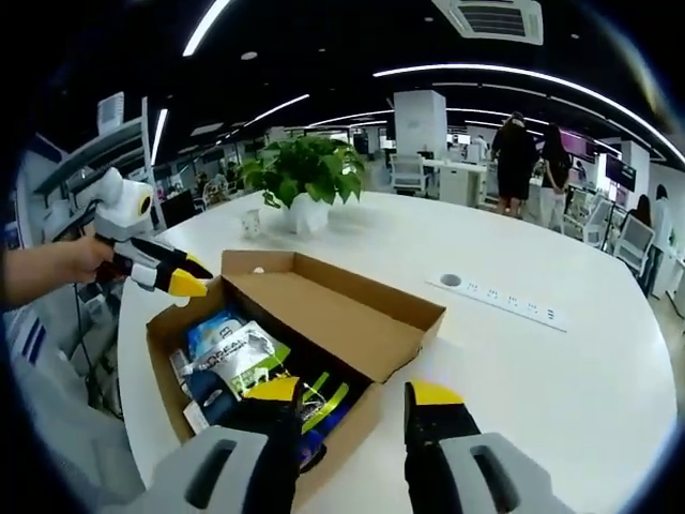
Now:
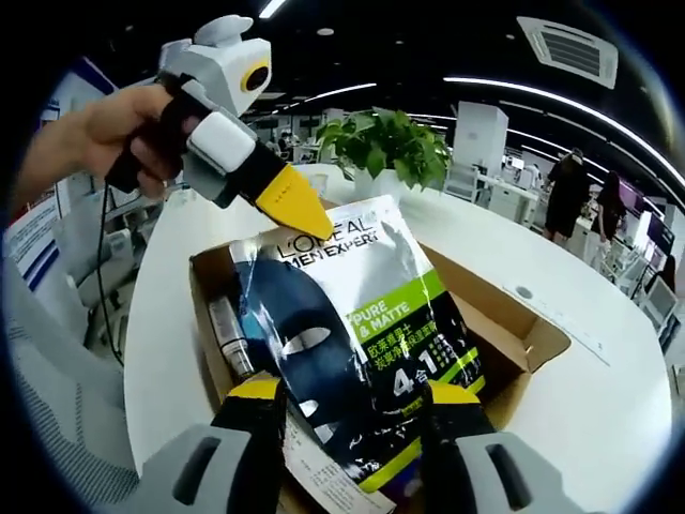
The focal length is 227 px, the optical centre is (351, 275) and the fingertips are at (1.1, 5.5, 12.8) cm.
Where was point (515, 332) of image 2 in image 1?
[423, 327]
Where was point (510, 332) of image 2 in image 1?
[417, 328]
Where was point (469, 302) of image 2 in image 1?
[377, 309]
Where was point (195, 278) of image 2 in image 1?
[152, 340]
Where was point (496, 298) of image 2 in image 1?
[395, 299]
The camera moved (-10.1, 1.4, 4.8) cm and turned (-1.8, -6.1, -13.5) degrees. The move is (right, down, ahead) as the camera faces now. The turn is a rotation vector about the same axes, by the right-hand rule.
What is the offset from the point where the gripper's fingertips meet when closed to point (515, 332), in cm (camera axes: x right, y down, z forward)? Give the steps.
In image 1: (423, 327)
Lens distortion: too large to triangulate
Depth: about 23.0 cm
Right of the camera: about 21.0 cm
Down from the camera: about 7.4 cm
From the fingertips = (right, down, depth) - fingertips = (21.0, 7.4, 23.0) - (1.1, 5.5, 12.8) = (19.9, 1.9, 10.2) cm
Would the fingertips close on that exact spot? no
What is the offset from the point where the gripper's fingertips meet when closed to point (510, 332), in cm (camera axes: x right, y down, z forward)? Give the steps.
In image 1: (417, 328)
Lens distortion: too large to triangulate
Depth: about 23.3 cm
Right of the camera: about 20.3 cm
Down from the camera: about 7.4 cm
From the fingertips = (right, down, depth) - fingertips = (20.3, 7.4, 23.3) - (1.1, 5.5, 12.8) = (19.2, 1.9, 10.5) cm
Would the fingertips close on that exact spot? no
